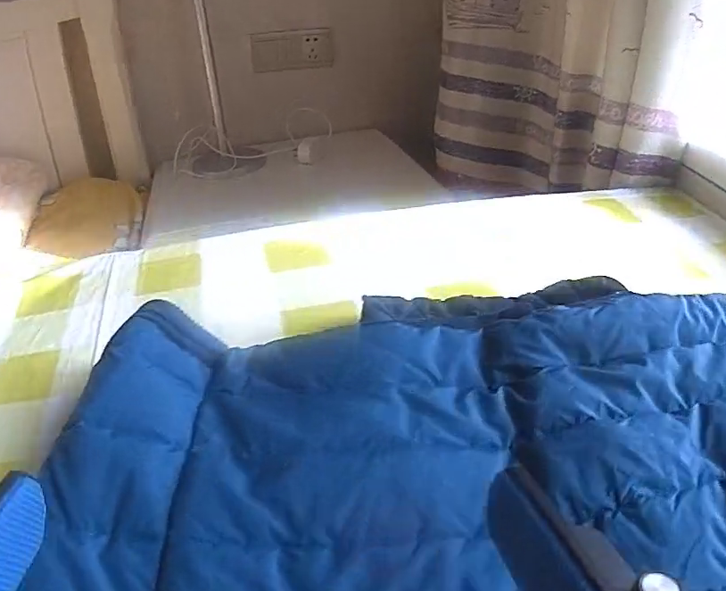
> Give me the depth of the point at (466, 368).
0.306 meters
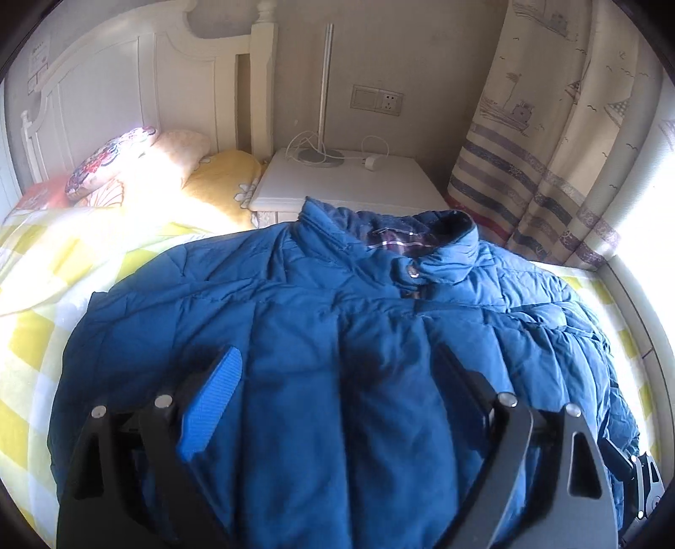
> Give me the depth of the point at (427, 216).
0.296 meters
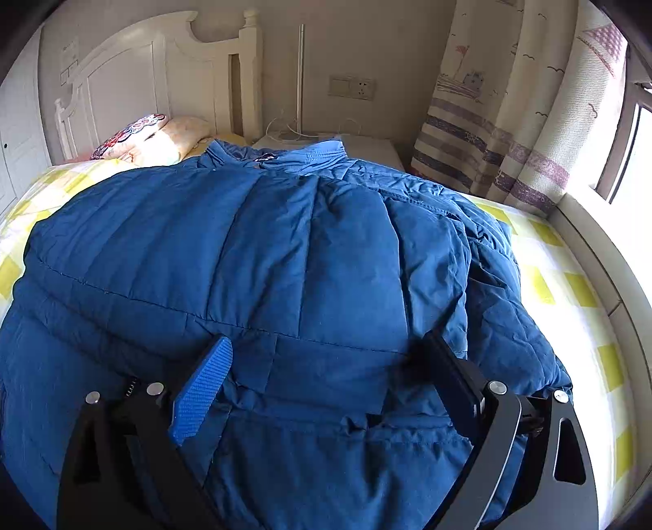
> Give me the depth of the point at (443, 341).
0.094 meters
